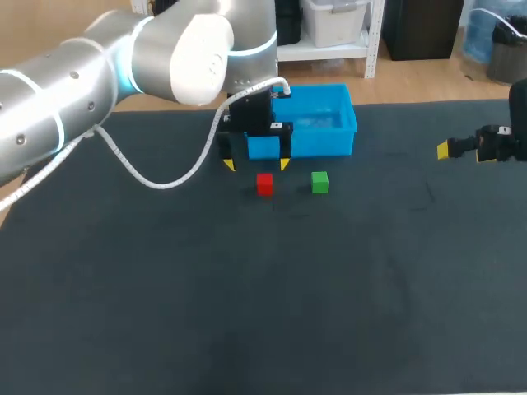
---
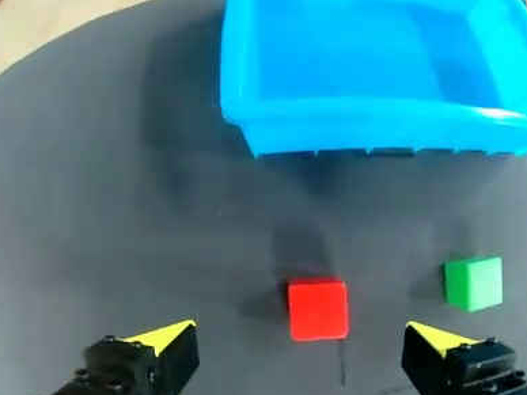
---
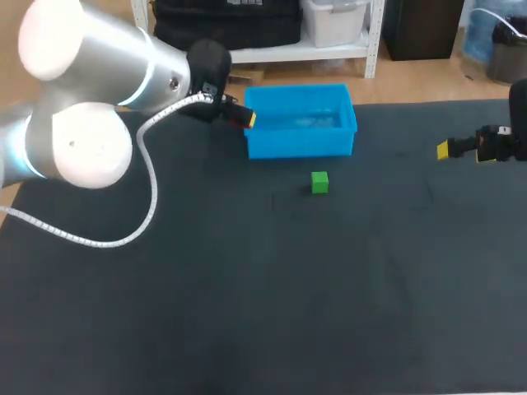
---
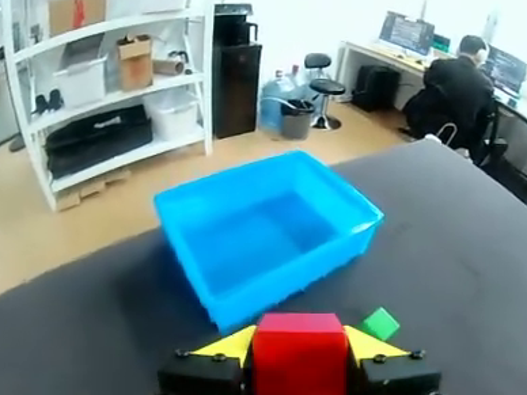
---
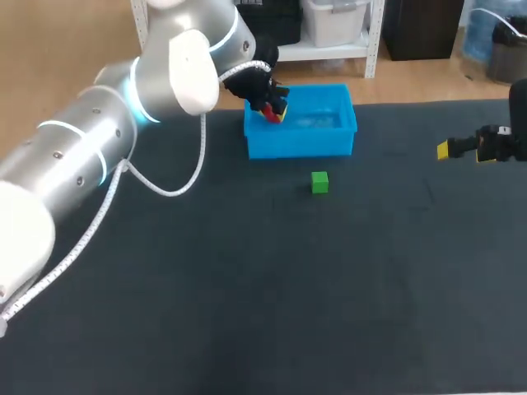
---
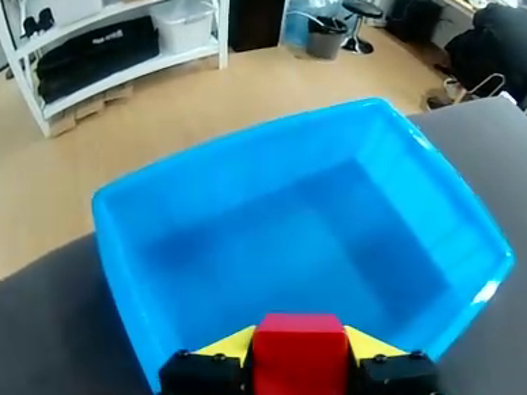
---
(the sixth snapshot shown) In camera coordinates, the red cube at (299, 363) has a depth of 87mm.
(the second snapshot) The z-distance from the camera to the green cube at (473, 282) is 128mm.
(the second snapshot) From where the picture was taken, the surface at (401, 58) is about 183mm away.
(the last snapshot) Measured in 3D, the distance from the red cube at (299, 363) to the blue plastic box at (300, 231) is 132mm.
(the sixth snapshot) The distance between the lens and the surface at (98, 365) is 154mm.
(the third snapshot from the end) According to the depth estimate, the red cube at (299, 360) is 84mm from the camera.
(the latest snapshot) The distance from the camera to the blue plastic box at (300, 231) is 215mm.
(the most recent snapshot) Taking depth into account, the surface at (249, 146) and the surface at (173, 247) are 89mm apart.
